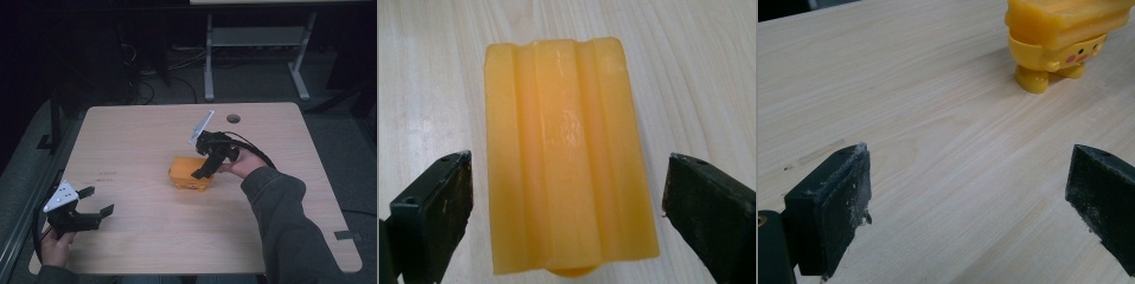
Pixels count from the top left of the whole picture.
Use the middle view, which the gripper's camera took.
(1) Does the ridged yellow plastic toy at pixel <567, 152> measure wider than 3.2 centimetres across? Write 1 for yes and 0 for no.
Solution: 1
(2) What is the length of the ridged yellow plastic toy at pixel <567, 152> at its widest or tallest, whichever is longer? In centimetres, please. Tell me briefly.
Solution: 12.0 centimetres.
